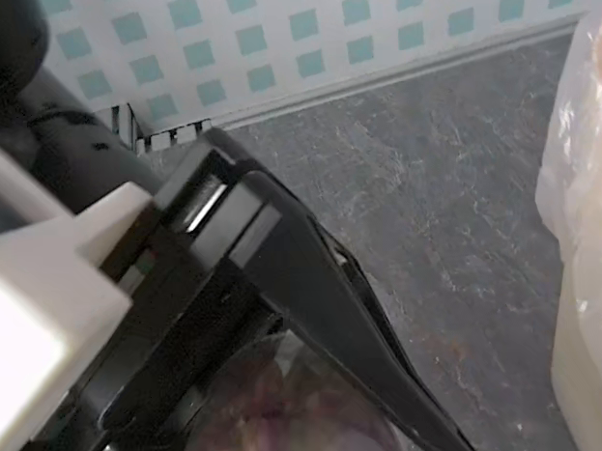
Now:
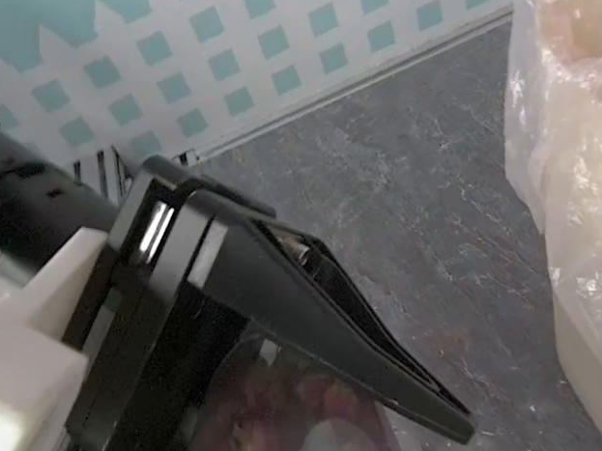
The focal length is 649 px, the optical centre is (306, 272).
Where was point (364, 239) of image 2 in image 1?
[373, 236]
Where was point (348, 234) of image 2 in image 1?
[356, 228]
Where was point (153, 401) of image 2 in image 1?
moved
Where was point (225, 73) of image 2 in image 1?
[252, 48]
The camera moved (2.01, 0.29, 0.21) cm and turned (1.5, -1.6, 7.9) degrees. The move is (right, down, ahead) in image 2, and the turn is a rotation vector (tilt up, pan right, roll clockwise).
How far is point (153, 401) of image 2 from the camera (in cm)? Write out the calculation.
In image 1: it moved, so can't triangulate
Depth ≈ 17.1 cm
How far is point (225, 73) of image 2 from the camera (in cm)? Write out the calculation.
In image 1: (252, 48)
Lens distortion: small, but non-square pixels can throw off triangulation
Depth ≈ 72.6 cm
